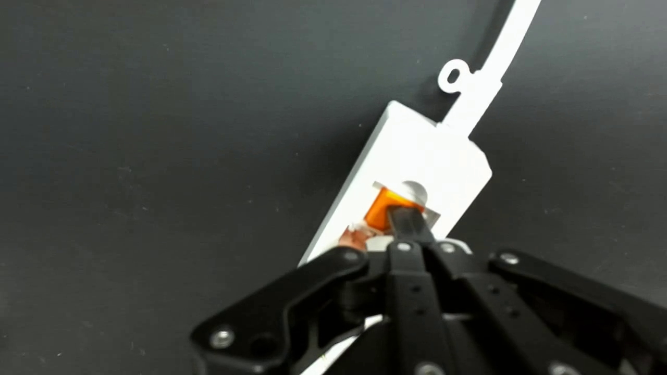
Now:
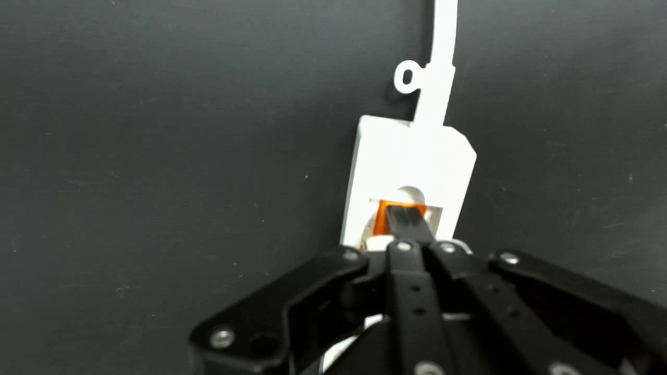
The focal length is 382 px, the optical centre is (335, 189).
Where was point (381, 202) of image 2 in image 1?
moved
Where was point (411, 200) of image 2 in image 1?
moved
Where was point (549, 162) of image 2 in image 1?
[601, 201]
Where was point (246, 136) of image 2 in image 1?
[318, 59]
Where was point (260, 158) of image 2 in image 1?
[322, 87]
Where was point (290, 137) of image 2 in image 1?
[362, 77]
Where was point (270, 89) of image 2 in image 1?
[363, 20]
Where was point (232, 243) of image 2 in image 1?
[256, 165]
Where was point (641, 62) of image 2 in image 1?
out of view
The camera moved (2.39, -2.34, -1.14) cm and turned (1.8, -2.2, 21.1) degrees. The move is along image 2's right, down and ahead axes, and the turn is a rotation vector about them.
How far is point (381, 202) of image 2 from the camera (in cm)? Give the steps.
Match in image 1: it moved, so can't triangulate
Depth by eye ≈ 17.0 cm
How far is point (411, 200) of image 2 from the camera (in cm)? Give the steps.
Match in image 1: it moved, so can't triangulate
Depth by eye ≈ 17.0 cm
